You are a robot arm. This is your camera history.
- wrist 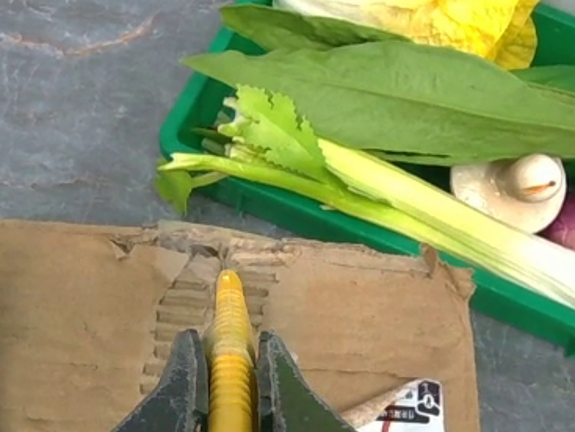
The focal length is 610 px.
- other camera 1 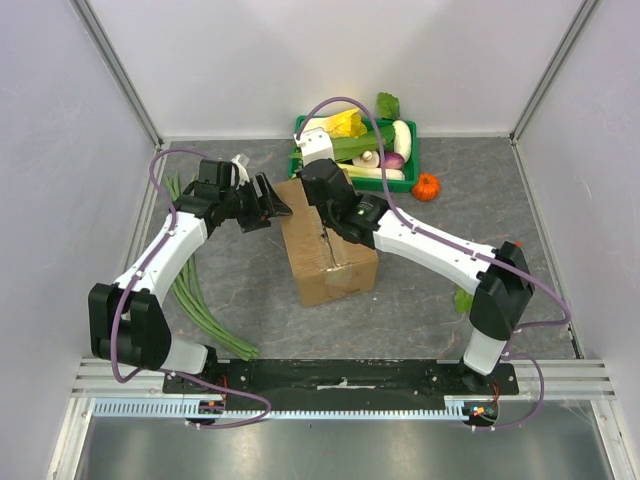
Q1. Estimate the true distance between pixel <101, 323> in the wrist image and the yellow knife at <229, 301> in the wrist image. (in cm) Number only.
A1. 6.7

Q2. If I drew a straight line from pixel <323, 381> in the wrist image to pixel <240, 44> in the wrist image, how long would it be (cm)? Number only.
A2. 29.1

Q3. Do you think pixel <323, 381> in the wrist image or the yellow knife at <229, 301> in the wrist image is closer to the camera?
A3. yellow knife at <229, 301> in the wrist image

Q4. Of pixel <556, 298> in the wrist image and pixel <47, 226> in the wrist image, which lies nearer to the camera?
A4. pixel <47, 226> in the wrist image

